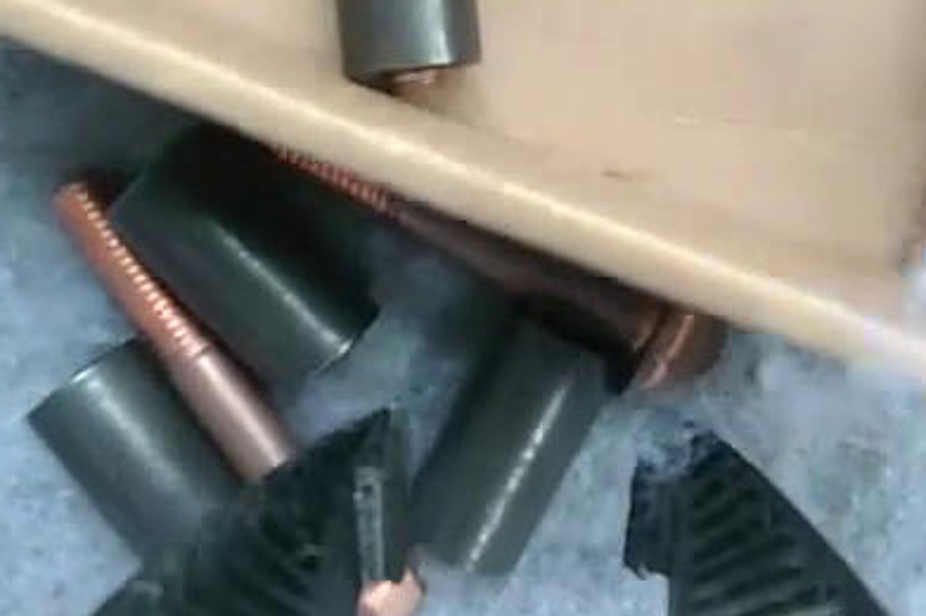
Q: Determine the physical width of the loose sleeve.
A: 1.7 cm
Q: The loose sleeve — real length?
(A) 0.9 cm
(B) 1.8 cm
(C) 3.4 cm
A: C
